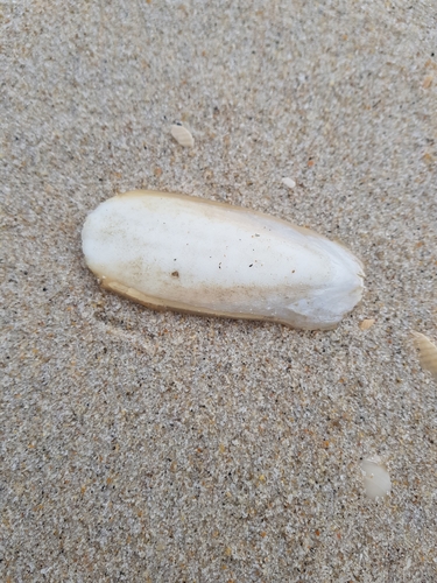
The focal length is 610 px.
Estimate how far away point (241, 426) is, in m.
0.205
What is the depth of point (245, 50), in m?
0.218
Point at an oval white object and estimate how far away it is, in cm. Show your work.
Pixel: (219, 260)
Opposite edges: (82, 232), (361, 290)
Size in the image = sqrt((361 - 82)^2 + (290 - 232)^2) = 285 px
Actual size ≈ 9.8 cm
Depth = focal length * actual size / size in the image = 610 * 9.8 / 285 = 21.0 cm
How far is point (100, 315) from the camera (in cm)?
21.0
